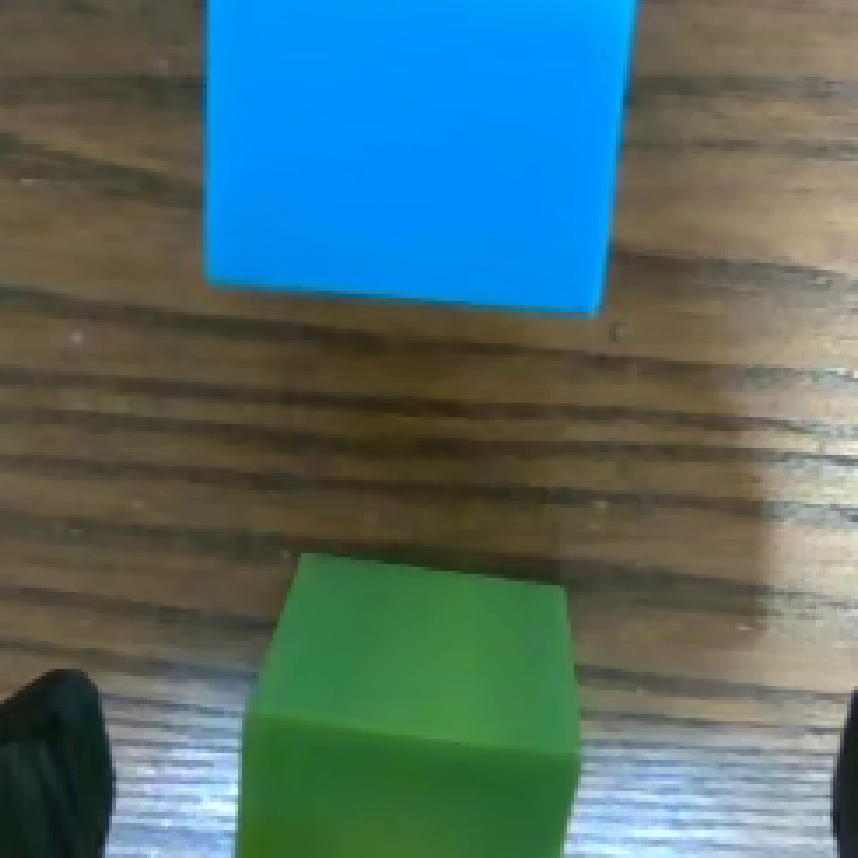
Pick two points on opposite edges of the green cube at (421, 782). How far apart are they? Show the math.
True size ≈ 2.6 cm
Endpoints: (239, 760), (573, 801)
Size in the image = sqrt((573 - 239)^2 + (801 - 760)^2) = 337 px
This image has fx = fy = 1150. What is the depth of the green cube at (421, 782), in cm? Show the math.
Depth = focal length * true size / size in the image = 1150 * 2.6 / 337 = 8.9 cm
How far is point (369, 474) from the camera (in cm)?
10.7
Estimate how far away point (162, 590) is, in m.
0.11
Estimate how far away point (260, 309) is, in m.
0.10
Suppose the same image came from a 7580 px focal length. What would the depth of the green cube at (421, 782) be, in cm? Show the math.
Depth = focal length * true size / size in the image = 7580 * 2.6 / 337 = 58.5 cm
